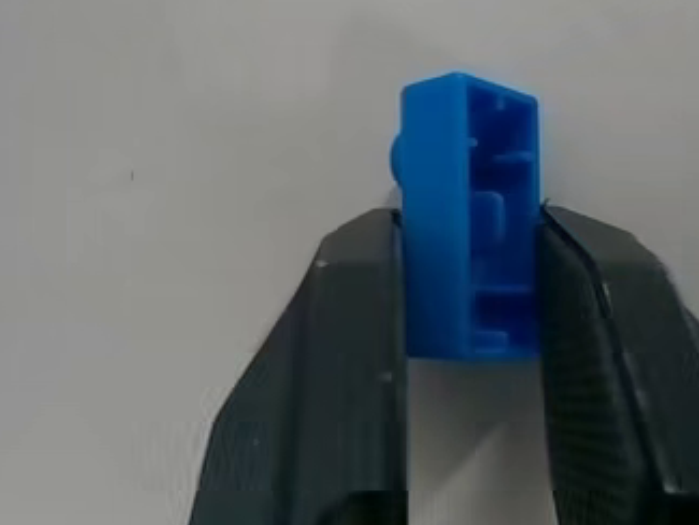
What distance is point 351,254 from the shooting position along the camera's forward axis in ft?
0.266

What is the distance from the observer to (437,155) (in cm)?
9.3

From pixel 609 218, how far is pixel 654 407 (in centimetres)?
3.7

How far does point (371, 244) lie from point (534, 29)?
0.133ft

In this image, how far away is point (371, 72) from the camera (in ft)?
0.366

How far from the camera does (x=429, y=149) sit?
0.309 feet

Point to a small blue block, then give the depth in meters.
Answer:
(474, 181), 0.100 meters

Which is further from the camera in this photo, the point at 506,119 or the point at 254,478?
the point at 506,119

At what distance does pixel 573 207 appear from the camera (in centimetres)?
9.8

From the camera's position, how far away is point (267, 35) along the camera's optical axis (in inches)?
4.72

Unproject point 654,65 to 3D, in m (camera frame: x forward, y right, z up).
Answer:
(0.099, 0.037, 0.024)

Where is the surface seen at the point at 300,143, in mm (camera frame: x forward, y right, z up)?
(114, -7, 16)

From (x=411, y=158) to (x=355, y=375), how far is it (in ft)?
0.115

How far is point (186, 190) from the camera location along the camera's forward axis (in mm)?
120

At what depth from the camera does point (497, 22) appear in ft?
0.350

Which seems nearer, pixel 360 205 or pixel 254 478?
pixel 254 478

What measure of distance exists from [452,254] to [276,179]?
0.033 meters

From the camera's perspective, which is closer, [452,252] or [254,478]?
[254,478]
